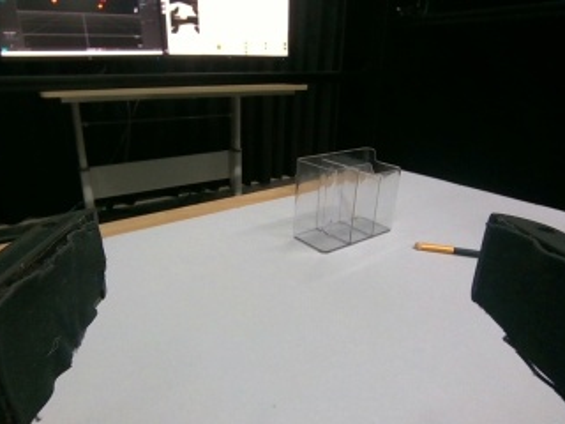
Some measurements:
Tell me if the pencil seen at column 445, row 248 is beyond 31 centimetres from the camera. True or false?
true
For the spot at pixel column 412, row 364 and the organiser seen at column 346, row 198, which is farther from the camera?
the organiser seen at column 346, row 198
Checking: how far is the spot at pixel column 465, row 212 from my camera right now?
60.0 centimetres
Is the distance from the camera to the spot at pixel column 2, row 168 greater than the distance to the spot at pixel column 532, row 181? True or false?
true
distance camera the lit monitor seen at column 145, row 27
153.3 centimetres
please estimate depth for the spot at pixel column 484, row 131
137.4 centimetres
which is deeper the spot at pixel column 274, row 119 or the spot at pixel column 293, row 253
the spot at pixel column 274, row 119
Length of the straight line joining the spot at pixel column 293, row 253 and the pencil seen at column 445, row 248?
18.2 centimetres
